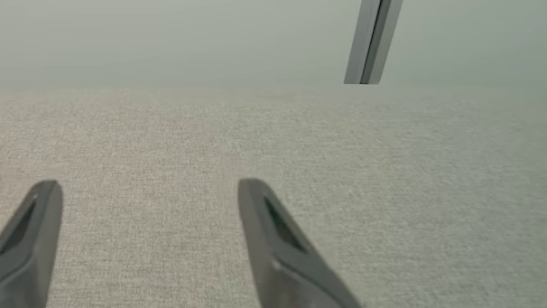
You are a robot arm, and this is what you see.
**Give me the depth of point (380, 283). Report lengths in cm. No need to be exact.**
24cm or so.

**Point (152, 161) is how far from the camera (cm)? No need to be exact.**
It's 31cm away.

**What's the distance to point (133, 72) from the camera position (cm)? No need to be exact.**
Maybe 71cm.

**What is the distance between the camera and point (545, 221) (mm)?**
Looks like 302mm.

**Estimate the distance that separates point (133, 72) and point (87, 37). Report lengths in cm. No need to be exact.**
They're about 9cm apart.

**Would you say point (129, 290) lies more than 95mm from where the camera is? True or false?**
true

